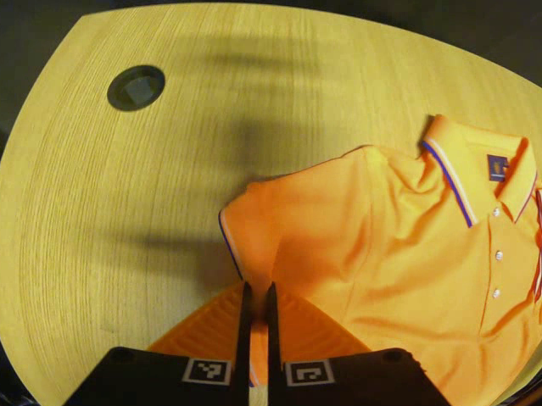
the surface at (480,184) depth estimate:
20.6 cm.
farther item, the surface at (433,13) vs the surface at (79,300):
The surface at (433,13).
the surface at (111,291) observed depth:
18.0 cm.
the surface at (271,43) depth value:
23.1 cm.
